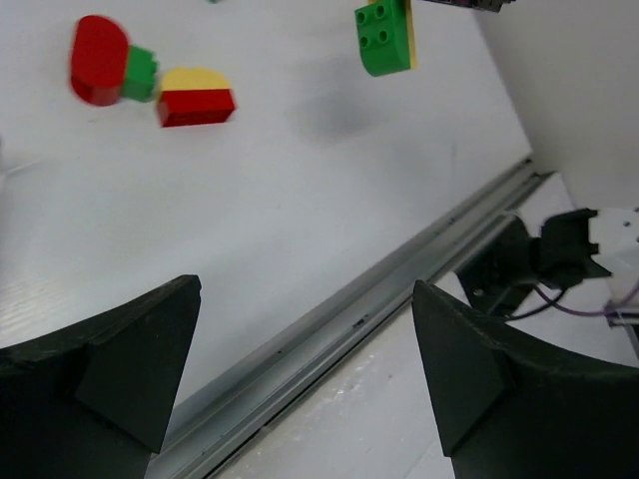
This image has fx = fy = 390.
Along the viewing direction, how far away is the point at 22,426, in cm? 6 cm
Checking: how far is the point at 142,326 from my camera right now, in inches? 4 in
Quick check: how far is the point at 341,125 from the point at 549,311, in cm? 48 cm
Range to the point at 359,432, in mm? 402 mm
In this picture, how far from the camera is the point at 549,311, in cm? 65 cm
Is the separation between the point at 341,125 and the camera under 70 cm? yes
